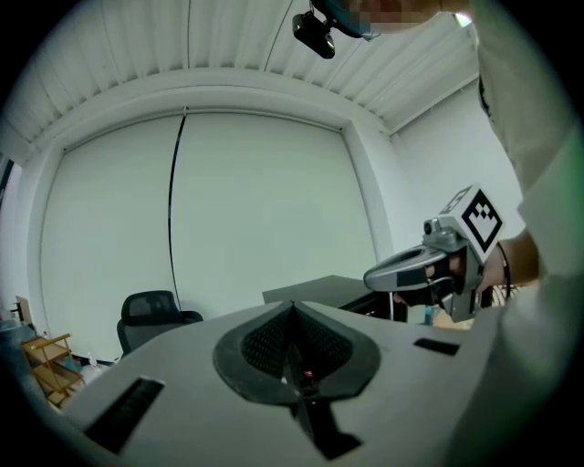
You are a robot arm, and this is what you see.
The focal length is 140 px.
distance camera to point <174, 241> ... 73 centimeters
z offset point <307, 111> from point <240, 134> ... 21 centimeters
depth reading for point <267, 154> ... 107 centimeters
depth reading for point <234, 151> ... 97 centimeters
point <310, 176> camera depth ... 120 centimeters
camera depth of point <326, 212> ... 119 centimeters
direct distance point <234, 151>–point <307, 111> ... 99 centimeters
